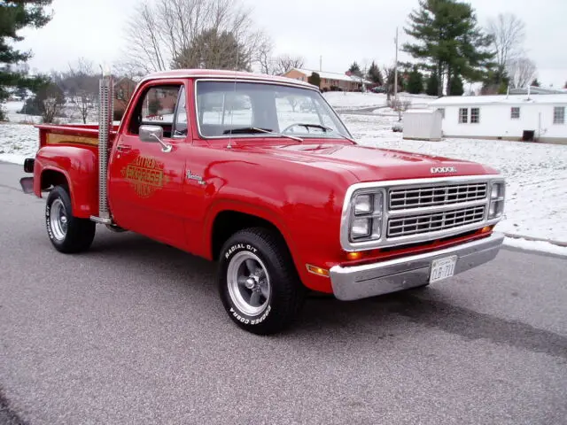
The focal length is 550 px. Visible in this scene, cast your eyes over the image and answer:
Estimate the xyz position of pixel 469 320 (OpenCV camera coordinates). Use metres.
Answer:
(1.46, 0.85, 4.28)

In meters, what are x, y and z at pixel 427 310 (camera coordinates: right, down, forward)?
(1.19, 0.81, 4.53)

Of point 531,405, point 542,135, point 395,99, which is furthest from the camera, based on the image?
point 395,99

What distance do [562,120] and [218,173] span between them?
32.6 meters

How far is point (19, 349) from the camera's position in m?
3.57

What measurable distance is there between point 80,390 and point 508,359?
8.75 feet

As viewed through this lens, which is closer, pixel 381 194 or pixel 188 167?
pixel 381 194

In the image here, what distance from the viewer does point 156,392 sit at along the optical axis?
3.06 meters

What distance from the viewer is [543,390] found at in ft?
10.4

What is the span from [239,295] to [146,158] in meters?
1.52

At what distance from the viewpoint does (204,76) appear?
460 centimetres

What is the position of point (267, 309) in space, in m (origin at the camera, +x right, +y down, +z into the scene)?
(-0.11, 0.67, 3.76)

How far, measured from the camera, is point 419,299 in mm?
4797

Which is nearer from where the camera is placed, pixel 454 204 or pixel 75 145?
pixel 454 204

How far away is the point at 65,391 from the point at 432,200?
2.56 m

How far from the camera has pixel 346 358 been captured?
357cm

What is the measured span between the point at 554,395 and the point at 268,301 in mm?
1802

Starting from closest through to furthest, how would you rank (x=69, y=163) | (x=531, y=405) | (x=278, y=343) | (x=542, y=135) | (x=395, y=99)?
(x=531, y=405), (x=278, y=343), (x=69, y=163), (x=542, y=135), (x=395, y=99)

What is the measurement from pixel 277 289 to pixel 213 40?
31666 millimetres

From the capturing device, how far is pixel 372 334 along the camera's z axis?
156 inches

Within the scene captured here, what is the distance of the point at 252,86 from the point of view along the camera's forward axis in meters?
4.82

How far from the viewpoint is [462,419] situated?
2.85 meters

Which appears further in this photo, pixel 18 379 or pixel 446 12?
pixel 446 12
